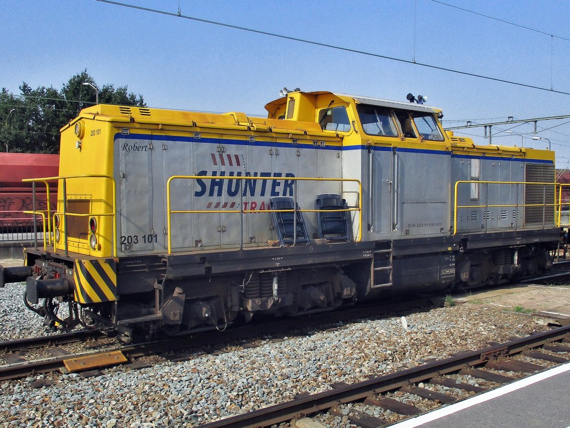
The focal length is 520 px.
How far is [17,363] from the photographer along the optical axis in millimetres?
6445

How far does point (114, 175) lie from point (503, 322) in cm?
625

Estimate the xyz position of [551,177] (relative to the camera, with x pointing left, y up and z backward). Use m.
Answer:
(-6.45, 0.90, -12.44)

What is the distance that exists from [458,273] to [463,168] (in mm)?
2102

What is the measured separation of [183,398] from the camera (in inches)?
200

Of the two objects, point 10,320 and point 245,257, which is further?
point 10,320

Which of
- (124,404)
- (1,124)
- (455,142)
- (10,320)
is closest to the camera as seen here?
(124,404)

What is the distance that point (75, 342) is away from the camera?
288 inches

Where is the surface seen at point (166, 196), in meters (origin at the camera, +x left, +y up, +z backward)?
(1.62, 0.23, -7.06)

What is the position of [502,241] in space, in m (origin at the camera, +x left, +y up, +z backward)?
(-4.39, -0.55, -10.38)

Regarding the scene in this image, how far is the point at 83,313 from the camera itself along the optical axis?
6.89 metres

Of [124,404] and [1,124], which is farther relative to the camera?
[1,124]

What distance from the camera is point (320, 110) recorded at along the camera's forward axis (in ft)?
29.3

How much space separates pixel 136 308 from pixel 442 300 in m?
5.70

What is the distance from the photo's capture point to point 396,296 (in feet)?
33.7

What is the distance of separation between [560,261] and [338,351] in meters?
11.0

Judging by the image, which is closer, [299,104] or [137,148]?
[137,148]

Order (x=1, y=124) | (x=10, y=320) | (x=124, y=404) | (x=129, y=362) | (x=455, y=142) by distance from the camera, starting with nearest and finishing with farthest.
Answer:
(x=124, y=404) < (x=129, y=362) < (x=10, y=320) < (x=455, y=142) < (x=1, y=124)

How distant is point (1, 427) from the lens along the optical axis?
4.49 metres

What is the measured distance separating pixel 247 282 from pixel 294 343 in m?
1.06

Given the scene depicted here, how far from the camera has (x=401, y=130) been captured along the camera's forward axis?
355 inches

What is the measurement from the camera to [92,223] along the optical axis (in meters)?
6.64

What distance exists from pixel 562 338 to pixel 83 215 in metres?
6.51
